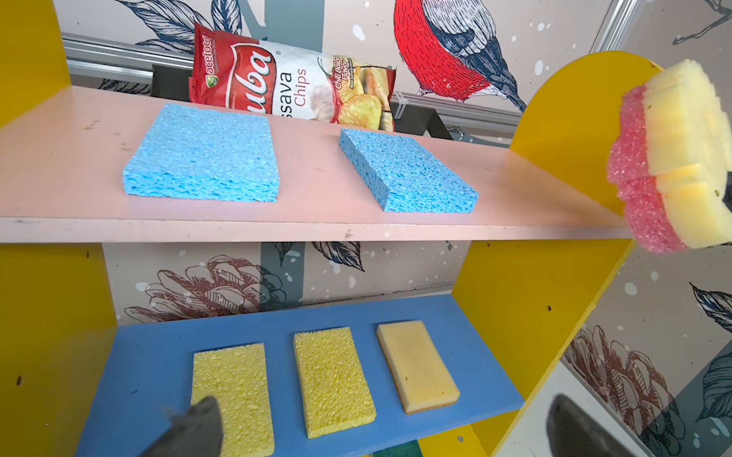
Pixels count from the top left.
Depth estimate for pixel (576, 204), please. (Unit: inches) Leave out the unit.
12.7
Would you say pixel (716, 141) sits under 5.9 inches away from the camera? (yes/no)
No
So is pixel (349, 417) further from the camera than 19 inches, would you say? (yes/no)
No
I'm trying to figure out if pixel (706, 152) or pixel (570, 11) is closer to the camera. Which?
pixel (706, 152)
